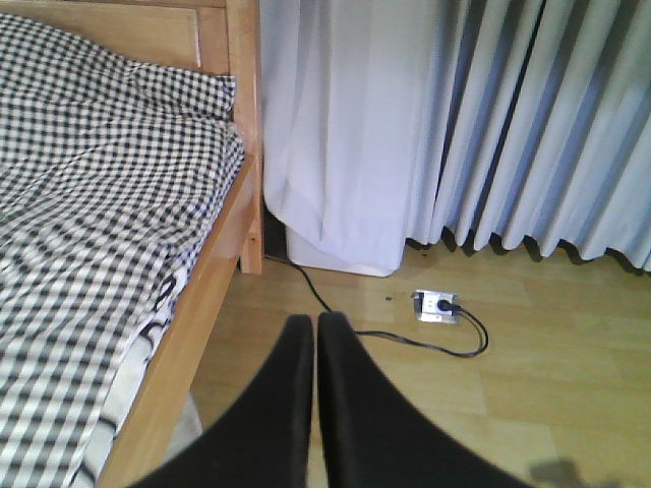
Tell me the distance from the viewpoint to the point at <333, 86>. Approximately 120 cm.
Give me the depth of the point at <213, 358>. About 125 cm from the camera.
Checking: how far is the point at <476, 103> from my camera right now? Depth: 135 cm.
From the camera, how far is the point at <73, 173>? It's roughly 87 cm from the lens.
